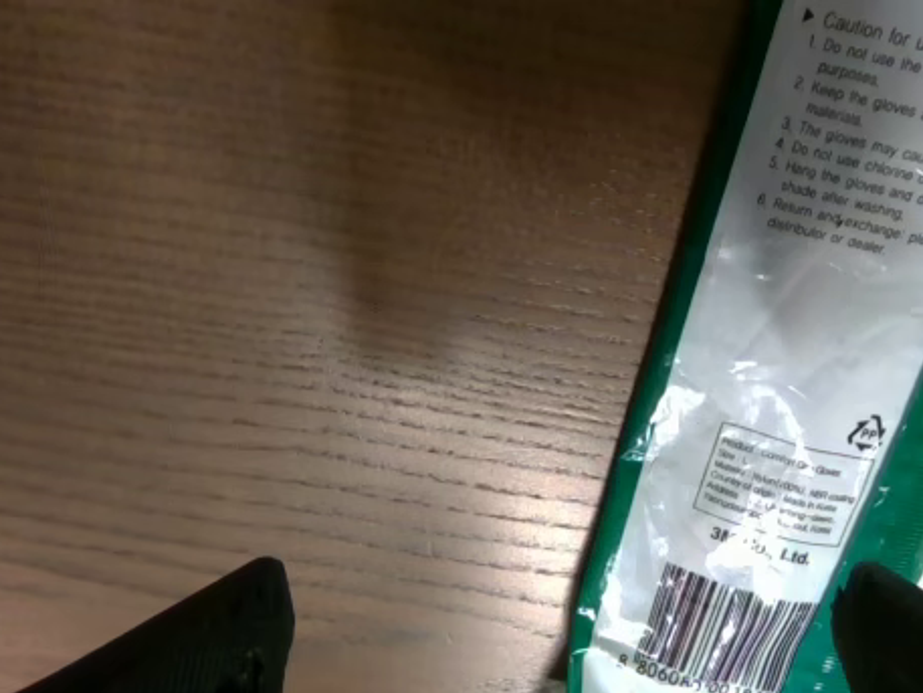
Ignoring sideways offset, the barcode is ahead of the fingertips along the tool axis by 3.8 cm.
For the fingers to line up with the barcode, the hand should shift 3.9 cm right.
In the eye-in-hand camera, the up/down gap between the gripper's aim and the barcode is 5.1 cm down.
